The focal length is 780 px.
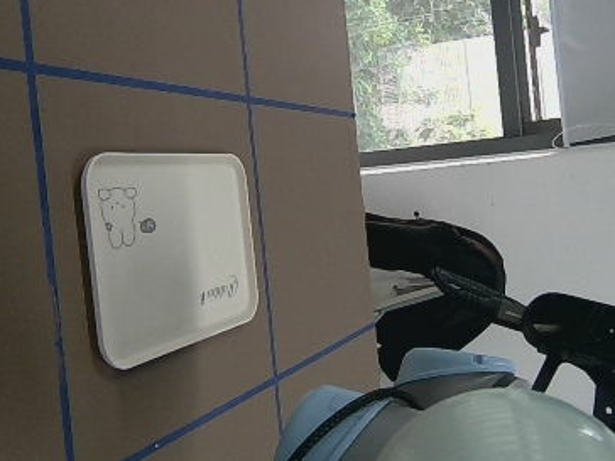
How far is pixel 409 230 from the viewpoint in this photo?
2.26 metres

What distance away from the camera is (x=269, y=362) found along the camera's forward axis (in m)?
1.12

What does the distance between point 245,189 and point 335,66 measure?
40.8 centimetres

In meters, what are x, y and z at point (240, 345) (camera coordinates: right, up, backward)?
(-0.086, -0.150, -1.050)

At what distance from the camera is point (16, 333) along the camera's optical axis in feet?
2.37

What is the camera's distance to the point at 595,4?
2308 mm

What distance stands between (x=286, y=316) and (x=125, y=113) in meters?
0.42

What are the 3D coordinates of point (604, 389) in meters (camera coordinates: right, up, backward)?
(0.127, -0.068, -0.326)

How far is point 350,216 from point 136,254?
603 millimetres

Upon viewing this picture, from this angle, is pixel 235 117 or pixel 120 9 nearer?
pixel 120 9

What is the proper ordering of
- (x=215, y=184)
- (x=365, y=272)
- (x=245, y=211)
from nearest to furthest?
(x=215, y=184) → (x=245, y=211) → (x=365, y=272)

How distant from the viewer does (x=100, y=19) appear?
84.5 cm

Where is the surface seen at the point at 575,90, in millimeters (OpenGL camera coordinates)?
(832, 438, -2360)

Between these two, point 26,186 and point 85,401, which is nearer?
point 26,186

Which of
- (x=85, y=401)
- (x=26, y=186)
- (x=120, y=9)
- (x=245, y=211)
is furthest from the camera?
(x=245, y=211)

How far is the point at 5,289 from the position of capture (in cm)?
71.6

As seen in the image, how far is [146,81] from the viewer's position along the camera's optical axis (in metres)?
0.91

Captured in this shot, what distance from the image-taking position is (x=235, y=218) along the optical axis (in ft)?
3.45

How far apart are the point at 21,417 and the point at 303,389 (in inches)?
21.38

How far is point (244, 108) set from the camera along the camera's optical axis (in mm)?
1097

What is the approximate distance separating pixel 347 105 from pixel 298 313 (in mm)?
426

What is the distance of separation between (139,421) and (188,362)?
10.3 cm

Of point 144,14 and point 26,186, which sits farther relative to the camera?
point 144,14
